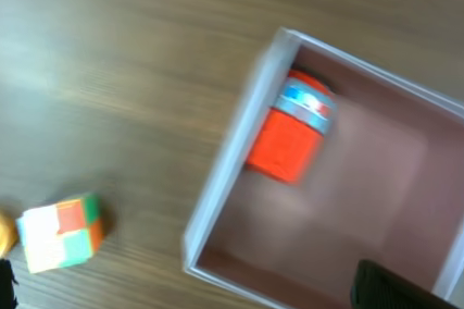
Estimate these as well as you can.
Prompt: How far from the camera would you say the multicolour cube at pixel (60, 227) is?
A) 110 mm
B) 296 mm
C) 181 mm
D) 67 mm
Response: B)

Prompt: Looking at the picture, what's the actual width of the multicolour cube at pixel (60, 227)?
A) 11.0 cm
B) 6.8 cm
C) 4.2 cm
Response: B)

